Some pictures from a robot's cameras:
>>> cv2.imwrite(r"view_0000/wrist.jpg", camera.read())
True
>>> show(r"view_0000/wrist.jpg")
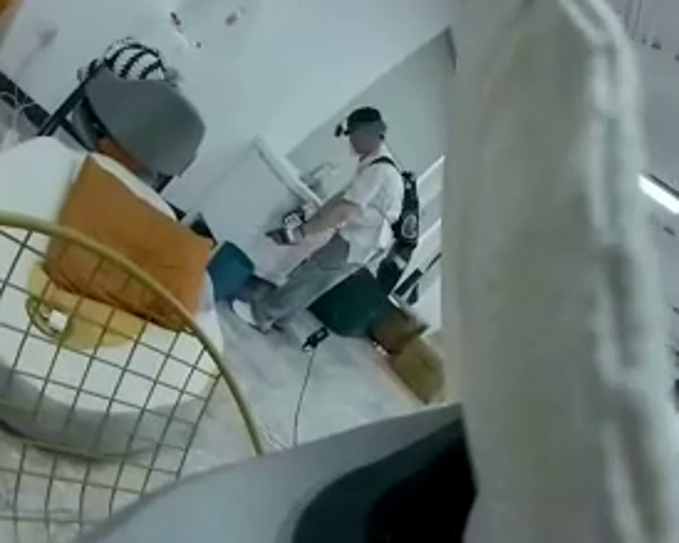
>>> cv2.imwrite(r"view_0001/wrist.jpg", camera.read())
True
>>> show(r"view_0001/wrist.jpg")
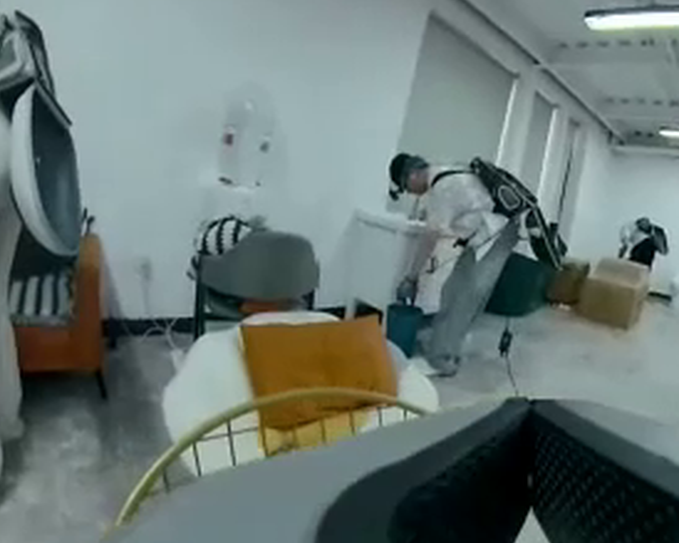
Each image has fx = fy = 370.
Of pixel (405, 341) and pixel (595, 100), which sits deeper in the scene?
pixel (595, 100)

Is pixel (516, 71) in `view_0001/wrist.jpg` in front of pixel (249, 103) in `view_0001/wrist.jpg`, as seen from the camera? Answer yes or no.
no

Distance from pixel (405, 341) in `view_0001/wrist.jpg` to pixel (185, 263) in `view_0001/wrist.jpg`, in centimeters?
around 133 cm

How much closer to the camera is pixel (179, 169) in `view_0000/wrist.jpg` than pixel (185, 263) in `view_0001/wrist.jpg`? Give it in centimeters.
78 cm

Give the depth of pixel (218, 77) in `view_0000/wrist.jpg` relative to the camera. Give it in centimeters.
around 215 cm

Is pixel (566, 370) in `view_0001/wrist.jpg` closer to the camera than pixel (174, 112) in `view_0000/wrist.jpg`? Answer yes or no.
no

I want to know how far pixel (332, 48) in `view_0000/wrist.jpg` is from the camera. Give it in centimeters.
around 234 cm

